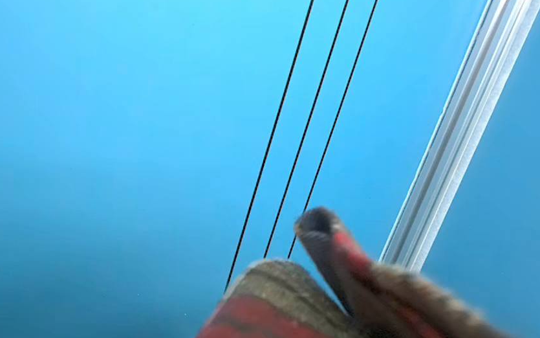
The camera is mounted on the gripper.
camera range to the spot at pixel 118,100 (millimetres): 312
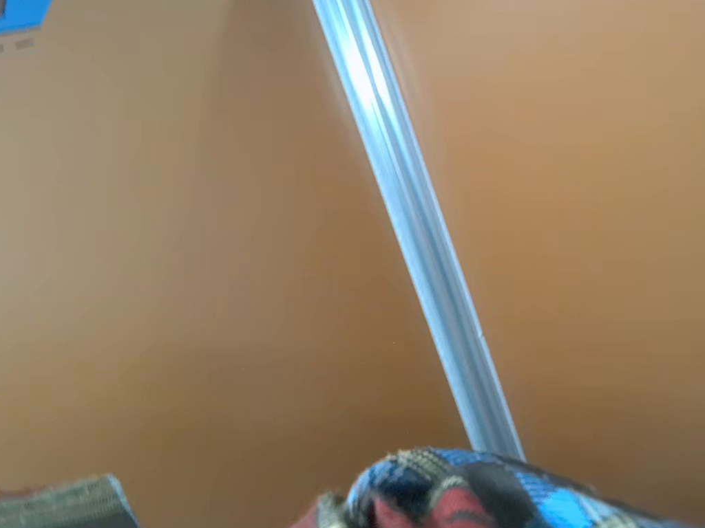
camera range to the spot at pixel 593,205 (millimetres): 406
